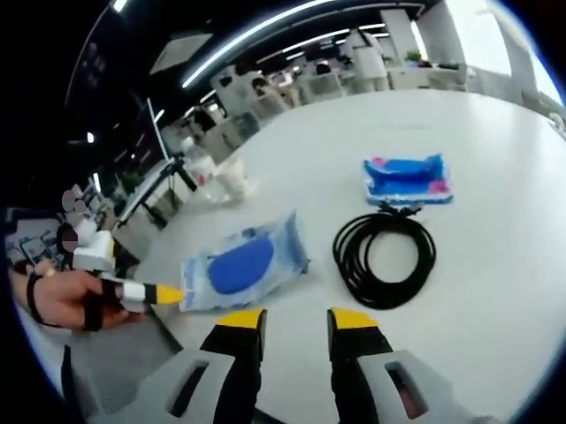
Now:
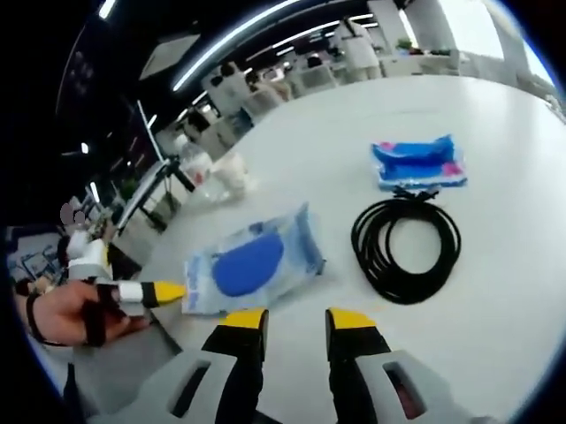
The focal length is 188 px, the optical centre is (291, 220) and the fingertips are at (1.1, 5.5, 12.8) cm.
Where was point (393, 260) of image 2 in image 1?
[370, 269]
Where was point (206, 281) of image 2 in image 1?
[202, 281]
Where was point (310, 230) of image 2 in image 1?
[298, 234]
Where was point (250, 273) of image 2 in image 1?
[243, 272]
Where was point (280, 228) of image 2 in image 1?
[271, 233]
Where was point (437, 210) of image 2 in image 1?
[417, 226]
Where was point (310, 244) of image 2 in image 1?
[297, 247]
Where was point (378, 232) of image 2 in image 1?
[360, 244]
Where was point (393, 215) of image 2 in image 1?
[374, 229]
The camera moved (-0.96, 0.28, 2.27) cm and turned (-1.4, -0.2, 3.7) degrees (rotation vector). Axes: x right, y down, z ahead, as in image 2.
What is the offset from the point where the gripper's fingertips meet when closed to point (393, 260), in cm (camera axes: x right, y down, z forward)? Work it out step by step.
Same point in image 1: (370, 269)
Lens distortion: too large to triangulate
Estimated depth ≈ 14.2 cm
Right of the camera ≈ 8.7 cm
Down from the camera ≈ 3.4 cm
Offset = (right, down, depth) - fingertips = (8.7, 3.4, 14.2) - (1.1, 5.5, 12.8) = (7.6, -2.1, 1.4) cm
Is that point where the fingertips would close? no
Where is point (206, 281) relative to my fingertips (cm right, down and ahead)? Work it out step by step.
Same point in image 1: (202, 281)
Lens distortion: too large to triangulate
Estimated depth ≈ 23.8 cm
Right of the camera ≈ -12.2 cm
Down from the camera ≈ 8.7 cm
Offset = (right, down, depth) - fingertips = (-12.2, 8.7, 23.8) - (1.1, 5.5, 12.8) = (-13.3, 3.2, 11.0) cm
Is that point where the fingertips would close? no
